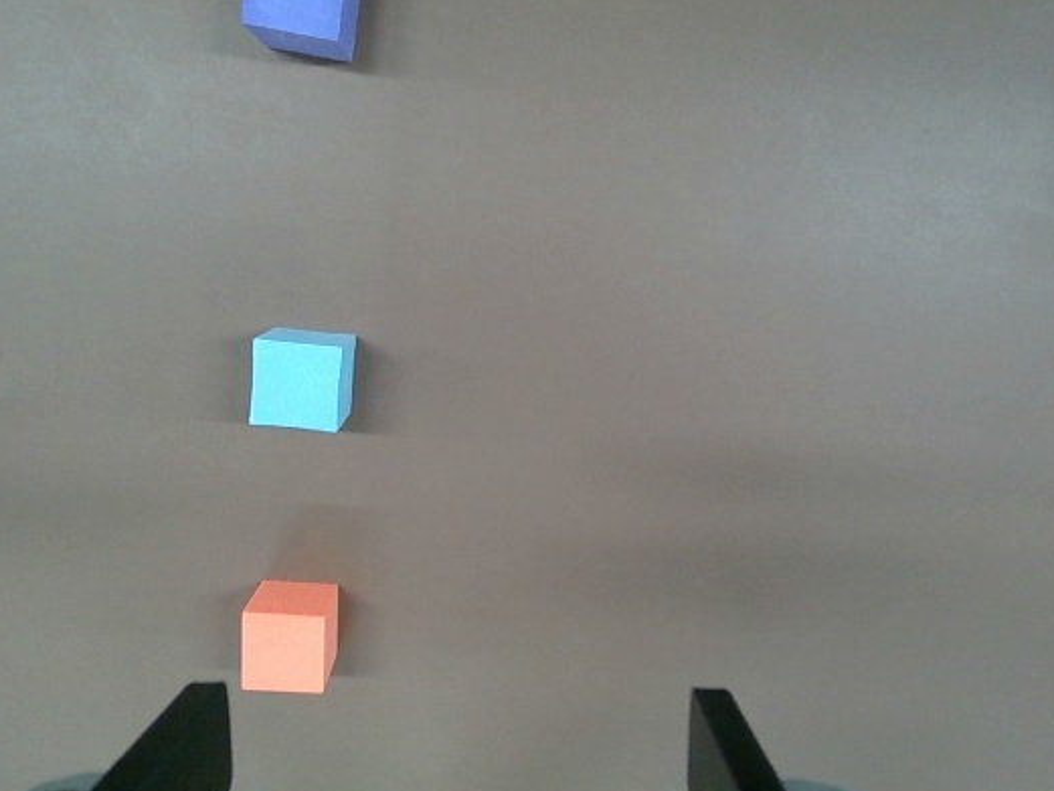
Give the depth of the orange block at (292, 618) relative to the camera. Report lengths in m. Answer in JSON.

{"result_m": 0.571}

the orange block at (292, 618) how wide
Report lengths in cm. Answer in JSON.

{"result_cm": 6.7}

